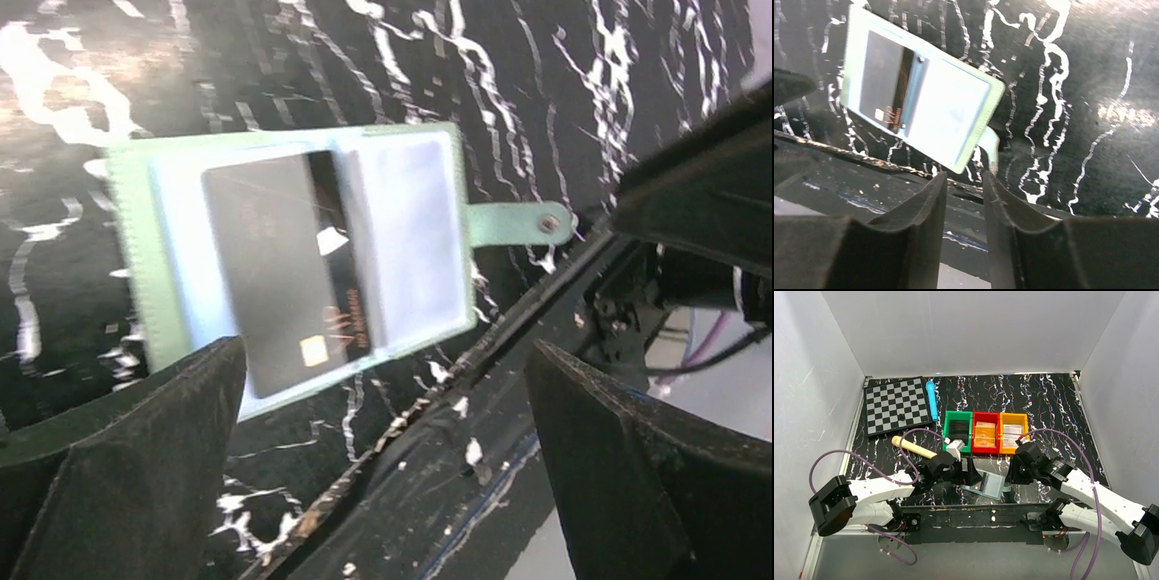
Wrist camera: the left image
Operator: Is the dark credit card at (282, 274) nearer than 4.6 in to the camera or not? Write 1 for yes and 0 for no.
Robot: 0
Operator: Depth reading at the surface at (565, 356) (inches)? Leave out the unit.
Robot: 4.9
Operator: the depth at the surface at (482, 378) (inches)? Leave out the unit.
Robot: 11.8
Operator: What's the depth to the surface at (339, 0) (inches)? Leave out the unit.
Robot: 8.7
